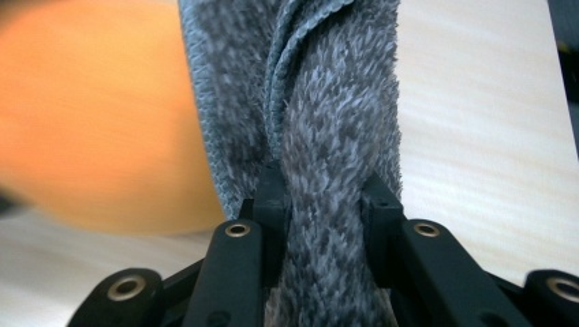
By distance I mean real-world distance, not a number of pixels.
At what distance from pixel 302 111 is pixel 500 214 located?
0.617 ft

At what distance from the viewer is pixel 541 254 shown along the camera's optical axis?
187 millimetres

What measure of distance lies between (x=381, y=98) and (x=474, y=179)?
16.8cm

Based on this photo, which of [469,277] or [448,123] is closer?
[469,277]

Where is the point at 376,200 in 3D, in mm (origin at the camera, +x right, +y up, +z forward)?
(22, -9, 74)

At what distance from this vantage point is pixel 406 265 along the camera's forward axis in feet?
0.210

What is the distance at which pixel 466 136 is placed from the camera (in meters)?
0.226

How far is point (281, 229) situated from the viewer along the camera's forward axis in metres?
0.074

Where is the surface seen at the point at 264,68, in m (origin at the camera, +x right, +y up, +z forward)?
(-0.008, 0.029, 0.092)

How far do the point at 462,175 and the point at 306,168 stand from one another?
179 mm

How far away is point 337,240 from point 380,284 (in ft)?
0.056

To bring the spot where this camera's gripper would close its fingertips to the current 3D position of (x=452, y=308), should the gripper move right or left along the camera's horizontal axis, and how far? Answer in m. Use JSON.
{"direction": "right", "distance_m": 0.017}

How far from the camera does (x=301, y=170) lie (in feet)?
0.251

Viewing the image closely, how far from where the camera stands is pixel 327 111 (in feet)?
0.255

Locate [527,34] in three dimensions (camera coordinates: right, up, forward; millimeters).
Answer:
(237, 128, 293)

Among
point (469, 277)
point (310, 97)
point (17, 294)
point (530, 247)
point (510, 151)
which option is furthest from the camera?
point (510, 151)

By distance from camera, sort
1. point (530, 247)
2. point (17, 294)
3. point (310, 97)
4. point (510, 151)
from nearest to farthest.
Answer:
point (310, 97)
point (17, 294)
point (530, 247)
point (510, 151)

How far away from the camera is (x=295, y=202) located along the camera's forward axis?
0.247ft

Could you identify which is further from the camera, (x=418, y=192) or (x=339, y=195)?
(x=418, y=192)

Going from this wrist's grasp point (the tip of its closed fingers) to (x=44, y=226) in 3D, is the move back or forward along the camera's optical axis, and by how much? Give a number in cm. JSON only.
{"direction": "forward", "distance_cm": 6.0}

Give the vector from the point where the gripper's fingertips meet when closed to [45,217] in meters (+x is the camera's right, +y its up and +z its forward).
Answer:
(-0.154, -0.026, 0.063)

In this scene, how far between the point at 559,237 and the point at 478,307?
8.21 inches

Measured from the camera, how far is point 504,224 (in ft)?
0.638

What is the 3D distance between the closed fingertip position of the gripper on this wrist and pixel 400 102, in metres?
0.158

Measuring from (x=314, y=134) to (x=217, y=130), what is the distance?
32 mm

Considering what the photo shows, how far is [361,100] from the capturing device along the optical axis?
0.258 feet

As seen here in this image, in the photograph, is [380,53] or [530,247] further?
[530,247]
